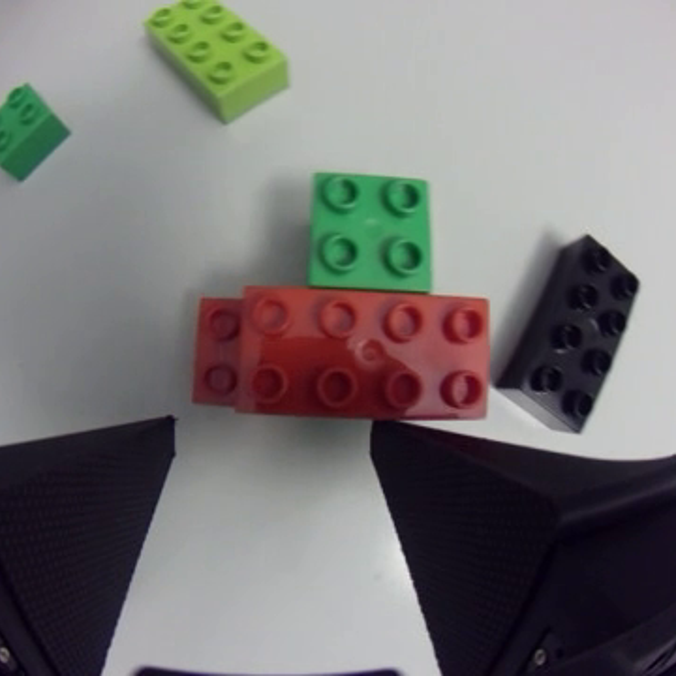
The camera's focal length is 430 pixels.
1. Tell me how wide the small green brick at 372,246 is. (Unit: mm) Tell me briefly.
30 mm or so.
2. Let me know the depth of the black two-by-four brick at 554,374. (Unit: mm) Tell me briefly.
114 mm, roughly.
3. The small green brick at 372,246 — depth? (Unit: mm) Tell me briefly.
Looks like 105 mm.
